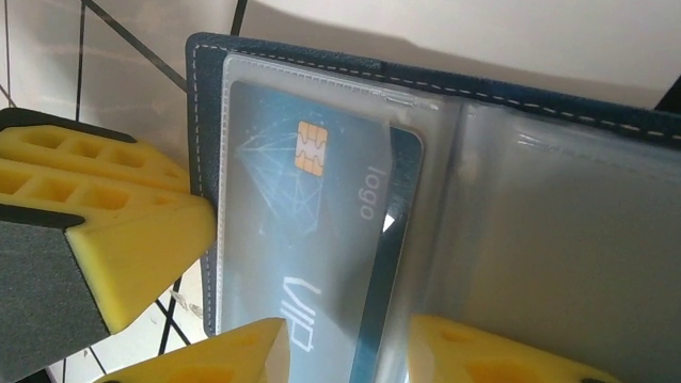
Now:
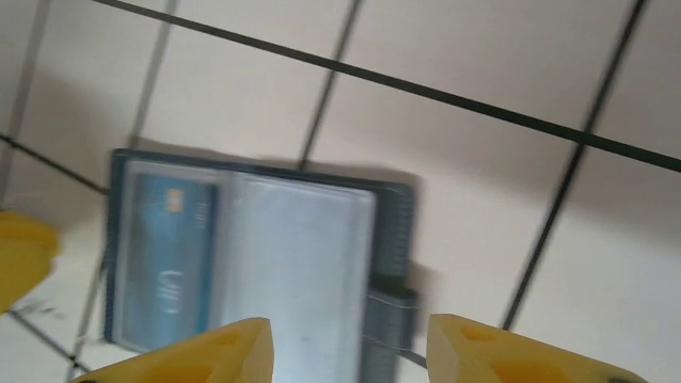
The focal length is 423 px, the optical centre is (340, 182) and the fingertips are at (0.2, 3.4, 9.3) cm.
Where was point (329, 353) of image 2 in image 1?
out of view
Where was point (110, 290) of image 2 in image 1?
[211, 275]
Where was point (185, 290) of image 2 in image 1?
[325, 323]
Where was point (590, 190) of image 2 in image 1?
out of view
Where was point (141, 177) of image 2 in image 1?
[246, 90]
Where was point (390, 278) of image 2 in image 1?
out of view
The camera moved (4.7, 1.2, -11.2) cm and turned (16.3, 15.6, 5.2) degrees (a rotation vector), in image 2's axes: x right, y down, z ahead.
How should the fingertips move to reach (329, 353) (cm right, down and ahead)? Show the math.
Match in image 1: out of view, so can't triangulate
Depth by eye ≈ 16.9 cm
Right of the camera = (x - centre x) * depth / focal length = (329 - 340) * 16.9 / 423 = -0.4 cm
Down from the camera = (y - centre y) * depth / focal length = (353 - 182) * 16.9 / 423 = 6.8 cm
From the fingertips = (right, down, depth) - fingertips = (-0.4, 6.8, 16.9) - (0.2, 3.4, 9.3) = (-0.6, 3.4, 7.6) cm
Between the fingers? no
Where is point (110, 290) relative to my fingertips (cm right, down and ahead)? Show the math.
Match in image 1: (211, 275)
Lens distortion: small
Corrected for the turn = (211, 275) rotated by (-16.3, -15.6, -5.2) degrees = (60, 461)
Parallax in y = 461 - 290 = 171 px
Pixels from centre = 461 - 182 = 279 px
Depth = (focal length * move down - pixels from centre * move ahead) / parallax = (423 * 1.2 - 279 * (-11.2)) / 171 = (507.6 - (-3124.8)) / 171 = 3632.4 / 171 = 21.2 cm
Right of the camera = (x - centre x) * depth / focal length = (110 - 340) * 21.2 / 423 = -11.5 cm
Down from the camera = (y - centre y) * depth / focal length = (290 - 182) * 21.2 / 423 = 5.4 cm
From the fingertips = (right, down, depth) - fingertips = (-11.5, 5.4, 21.2) - (0.2, 3.4, 9.3) = (-11.7, 2.0, 11.9) cm
Between the fingers? no
